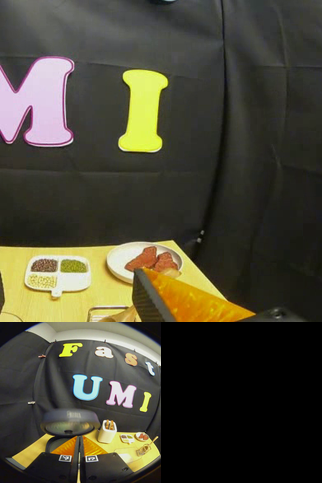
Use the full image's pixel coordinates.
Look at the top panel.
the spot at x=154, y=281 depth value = 5.0 inches
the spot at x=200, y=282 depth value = 23.5 inches
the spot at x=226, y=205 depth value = 42.2 inches
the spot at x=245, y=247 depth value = 38.7 inches
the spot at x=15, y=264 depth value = 22.1 inches
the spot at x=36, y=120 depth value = 28.6 inches
